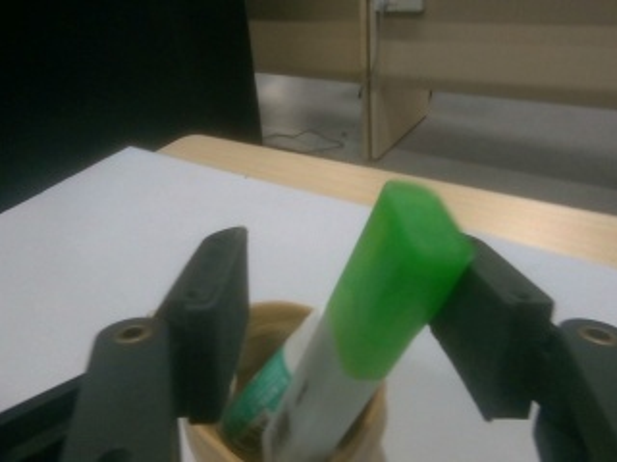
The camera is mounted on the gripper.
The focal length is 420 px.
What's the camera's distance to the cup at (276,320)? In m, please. 0.178 metres
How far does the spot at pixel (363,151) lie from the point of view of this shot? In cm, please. 178.3 centimetres
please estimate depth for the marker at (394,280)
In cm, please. 7.6 centimetres
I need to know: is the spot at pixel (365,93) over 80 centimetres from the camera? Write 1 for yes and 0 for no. 1
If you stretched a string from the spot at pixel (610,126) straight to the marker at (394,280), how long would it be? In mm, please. 2279 millimetres
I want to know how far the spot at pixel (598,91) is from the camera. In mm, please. 1265 millimetres
